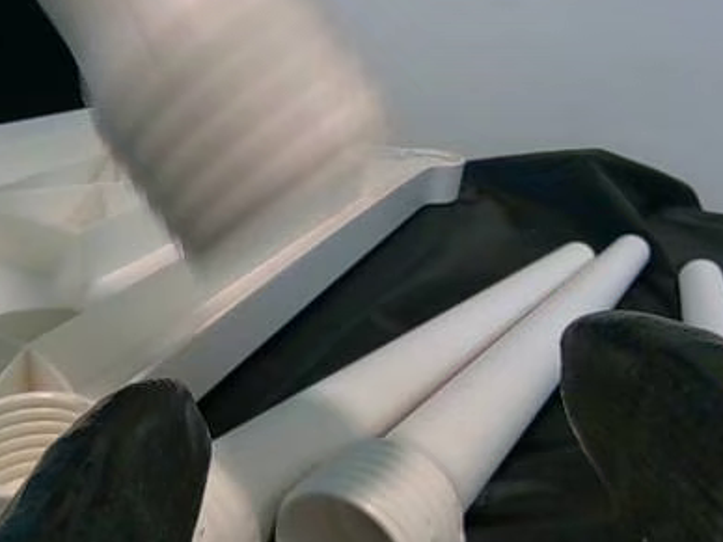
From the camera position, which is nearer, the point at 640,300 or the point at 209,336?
the point at 209,336

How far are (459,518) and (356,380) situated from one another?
0.069m

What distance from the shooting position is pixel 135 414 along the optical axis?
82mm

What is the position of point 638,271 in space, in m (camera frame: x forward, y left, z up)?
(0.441, -0.156, 0.000)

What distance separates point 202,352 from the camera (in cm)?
24.7

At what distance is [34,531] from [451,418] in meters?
0.163

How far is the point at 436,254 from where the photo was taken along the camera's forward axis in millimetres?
476

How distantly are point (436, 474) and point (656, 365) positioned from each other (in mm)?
111

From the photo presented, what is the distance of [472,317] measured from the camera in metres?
0.311

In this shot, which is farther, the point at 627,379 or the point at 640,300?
the point at 640,300

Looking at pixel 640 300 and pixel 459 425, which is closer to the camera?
pixel 459 425

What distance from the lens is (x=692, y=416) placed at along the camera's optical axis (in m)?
0.072

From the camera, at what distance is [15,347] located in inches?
7.10

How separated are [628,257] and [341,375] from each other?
0.246 metres

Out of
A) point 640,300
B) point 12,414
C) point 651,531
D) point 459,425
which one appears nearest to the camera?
point 651,531

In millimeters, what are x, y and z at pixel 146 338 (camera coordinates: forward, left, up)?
(223, 65, -20)

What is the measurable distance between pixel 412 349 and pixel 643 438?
19.3 centimetres

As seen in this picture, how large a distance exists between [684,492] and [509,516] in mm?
159

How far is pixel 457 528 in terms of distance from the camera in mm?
176

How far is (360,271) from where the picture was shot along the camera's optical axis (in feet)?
1.401

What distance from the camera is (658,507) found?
0.247ft

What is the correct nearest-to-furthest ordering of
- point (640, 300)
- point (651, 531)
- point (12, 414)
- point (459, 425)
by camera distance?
point (651, 531), point (12, 414), point (459, 425), point (640, 300)

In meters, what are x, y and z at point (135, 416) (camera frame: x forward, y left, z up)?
(0.082, 0.025, -0.016)
